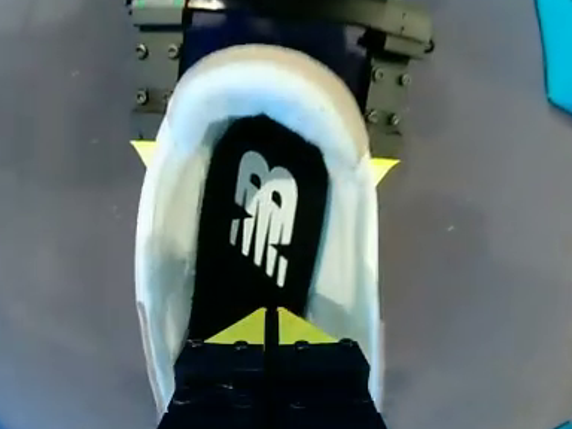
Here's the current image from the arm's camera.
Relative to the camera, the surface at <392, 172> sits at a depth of 18.4cm.
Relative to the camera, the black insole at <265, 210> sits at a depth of 14.1cm.
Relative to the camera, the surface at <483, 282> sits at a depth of 19.9cm.
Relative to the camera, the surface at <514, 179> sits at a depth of 19.0cm.
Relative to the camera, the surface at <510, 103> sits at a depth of 18.1cm.
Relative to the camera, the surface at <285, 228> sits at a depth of 14.1cm.
